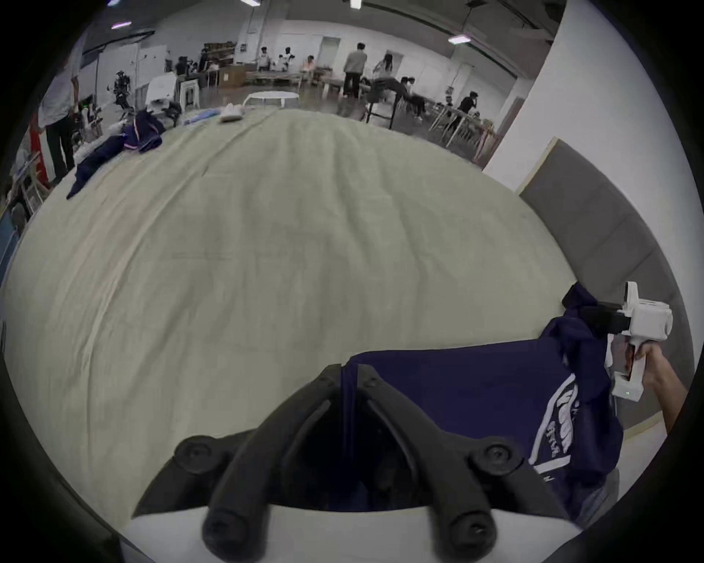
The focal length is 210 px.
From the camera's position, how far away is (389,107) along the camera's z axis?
6.745ft

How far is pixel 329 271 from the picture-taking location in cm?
18.8

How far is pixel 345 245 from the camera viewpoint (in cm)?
21.0

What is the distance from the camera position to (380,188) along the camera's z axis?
301 millimetres

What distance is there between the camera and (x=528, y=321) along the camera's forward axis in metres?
0.23

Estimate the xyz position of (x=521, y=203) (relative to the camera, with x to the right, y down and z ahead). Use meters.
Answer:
(0.714, -0.333, 0.650)

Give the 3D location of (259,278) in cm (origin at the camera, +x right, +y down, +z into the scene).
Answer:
(-7.8, -0.4, 16.6)

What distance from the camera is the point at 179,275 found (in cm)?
14.4

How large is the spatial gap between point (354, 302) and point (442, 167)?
52.3 cm

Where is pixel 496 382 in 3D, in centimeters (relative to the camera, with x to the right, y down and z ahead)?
(12.7, 8.8, 14.3)

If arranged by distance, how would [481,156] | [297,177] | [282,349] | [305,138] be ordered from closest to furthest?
[282,349] → [297,177] → [305,138] → [481,156]

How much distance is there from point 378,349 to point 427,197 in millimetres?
286

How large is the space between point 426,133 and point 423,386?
4.96m

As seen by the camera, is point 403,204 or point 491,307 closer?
point 491,307

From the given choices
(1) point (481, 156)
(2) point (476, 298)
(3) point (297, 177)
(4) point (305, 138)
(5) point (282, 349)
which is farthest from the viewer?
(1) point (481, 156)

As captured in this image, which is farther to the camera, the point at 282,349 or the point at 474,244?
the point at 474,244

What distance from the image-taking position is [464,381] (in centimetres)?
13.8

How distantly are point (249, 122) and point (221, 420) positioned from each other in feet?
1.96

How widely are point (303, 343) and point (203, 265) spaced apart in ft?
0.38

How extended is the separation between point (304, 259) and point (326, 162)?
0.704 ft

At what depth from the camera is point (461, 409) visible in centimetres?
12.7

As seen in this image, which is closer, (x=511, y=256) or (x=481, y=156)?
(x=511, y=256)

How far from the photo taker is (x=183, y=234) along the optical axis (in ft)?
0.55
